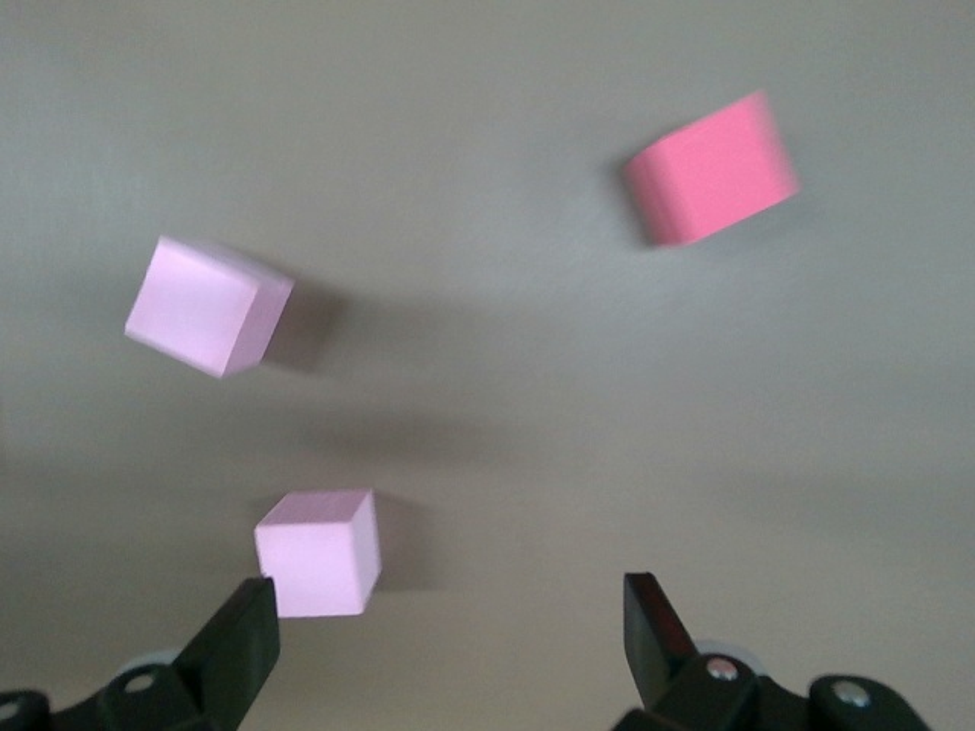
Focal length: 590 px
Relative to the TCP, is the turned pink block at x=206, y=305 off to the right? nope
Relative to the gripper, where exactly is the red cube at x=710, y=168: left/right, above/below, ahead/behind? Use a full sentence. Relative to the jaws and in their own frame, the red cube at x=710, y=168 is 13.4 cm to the right, 15.1 cm up and 17.7 cm forward.
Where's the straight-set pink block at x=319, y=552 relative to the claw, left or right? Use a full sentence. The straight-set pink block at x=319, y=552 lies to the gripper's left.
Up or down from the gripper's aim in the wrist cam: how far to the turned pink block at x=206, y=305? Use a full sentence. In the gripper's frame, the turned pink block at x=206, y=305 sits relative to its pointing line, up or down, at 7.5 cm up.
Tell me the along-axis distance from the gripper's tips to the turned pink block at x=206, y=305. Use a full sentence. Measured along the approach axis, the fingertips are short of the turned pink block at x=206, y=305 by 19.7 cm.
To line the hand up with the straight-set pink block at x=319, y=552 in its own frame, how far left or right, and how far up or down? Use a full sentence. To line the gripper up with the straight-set pink block at x=319, y=552 in its own frame, it should move 9.3 cm to the left and 7.6 cm down.
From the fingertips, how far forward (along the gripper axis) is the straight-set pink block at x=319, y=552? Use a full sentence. Projected onto the approach axis, the distance from the fingertips to the straight-set pink block at x=319, y=552 comes to 19.0 cm.
